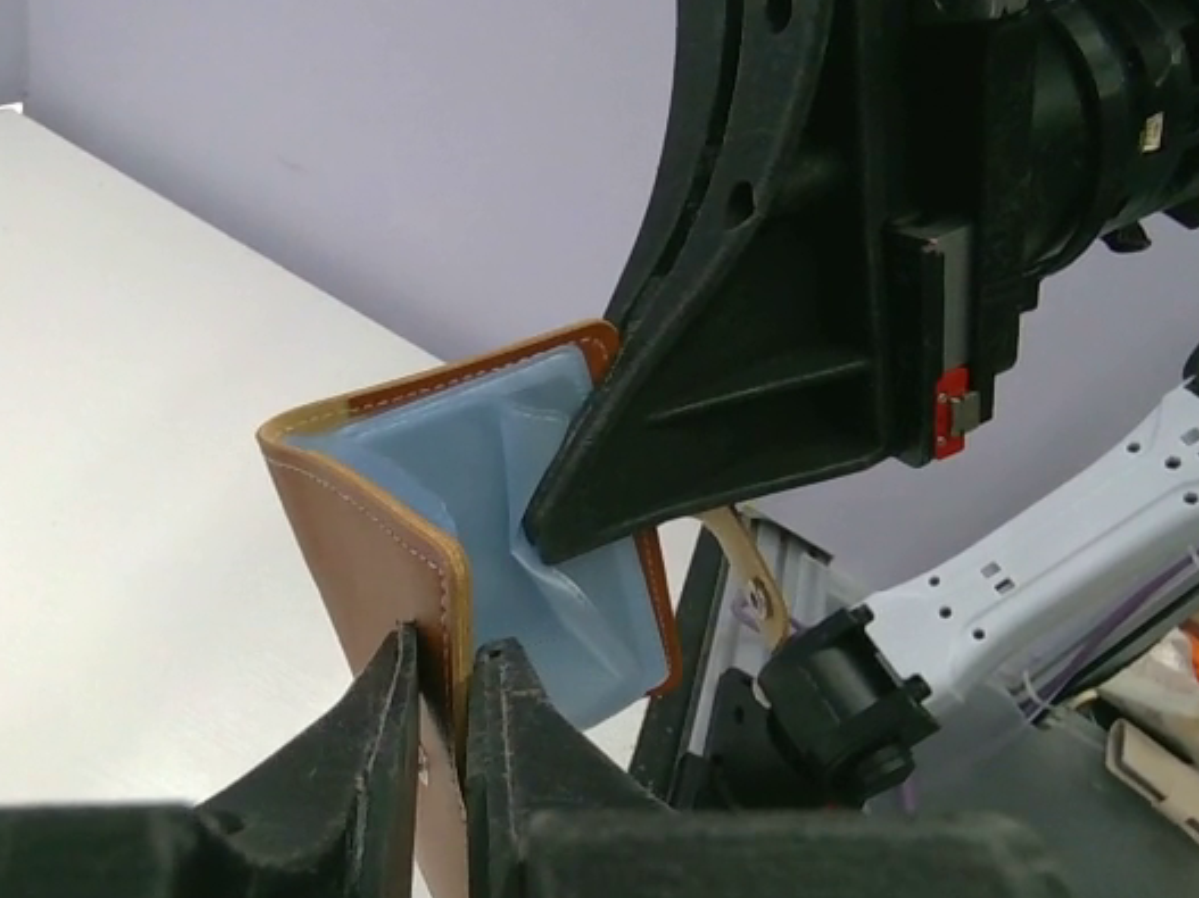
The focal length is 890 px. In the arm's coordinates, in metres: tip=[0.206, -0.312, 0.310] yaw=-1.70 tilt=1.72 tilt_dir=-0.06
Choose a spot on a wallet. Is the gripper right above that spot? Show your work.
Wallet: at (367, 512)
Going straight down, the gripper lands: below the image
Offset right in the image ≈ -0.023 m
Offset up in the image ≈ 0.013 m
Image right, in the arm's axes = (cos(yaw), sin(yaw)) = (cos(-1.70), sin(-1.70)) = (-0.129, -0.992)
Image up, in the arm's axes = (-sin(yaw), cos(yaw)) = (0.992, -0.129)
Move = offset right * image right + offset up * image up = -0.023 * (-0.129, -0.992) + 0.013 * (0.992, -0.129) = (0.016, 0.021) m
Goal = tip + move = (0.206, -0.312) + (0.016, 0.021) = (0.222, -0.291) m
Distance to move = sqrt(0.016^2 + 0.021^2) = 0.026 m
Lined up (within 0.02 m)? 0.026 >= 0.02, so no
